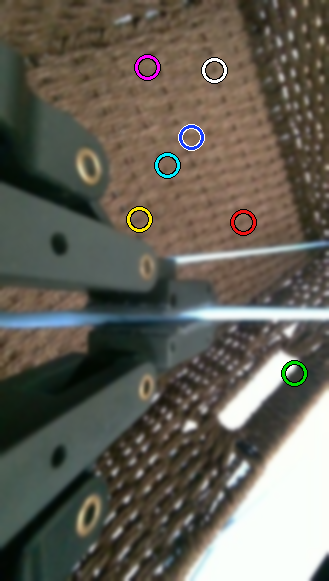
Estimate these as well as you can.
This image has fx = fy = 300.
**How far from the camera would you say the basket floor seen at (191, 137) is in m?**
The estimated depth of the basket floor seen at (191, 137) from the camera is 0.232 meters.

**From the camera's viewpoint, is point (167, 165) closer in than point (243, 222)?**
yes

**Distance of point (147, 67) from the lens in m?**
Point (147, 67) lies at roughly 0.203 meters from the camera.

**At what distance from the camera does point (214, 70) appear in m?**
The picture puts point (214, 70) at a depth of 0.230 meters.

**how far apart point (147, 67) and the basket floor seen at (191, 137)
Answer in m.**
The real-world distance between point (147, 67) and the basket floor seen at (191, 137) is approximately 0.055 meters.

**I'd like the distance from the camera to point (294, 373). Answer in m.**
In camera coordinates, point (294, 373) has a depth of 0.221 meters.

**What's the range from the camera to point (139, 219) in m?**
Relative to the camera, point (139, 219) sits at a depth of 0.224 meters.

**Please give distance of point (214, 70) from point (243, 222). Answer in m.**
Taking depth into account, point (214, 70) and point (243, 222) are 0.123 meters apart.

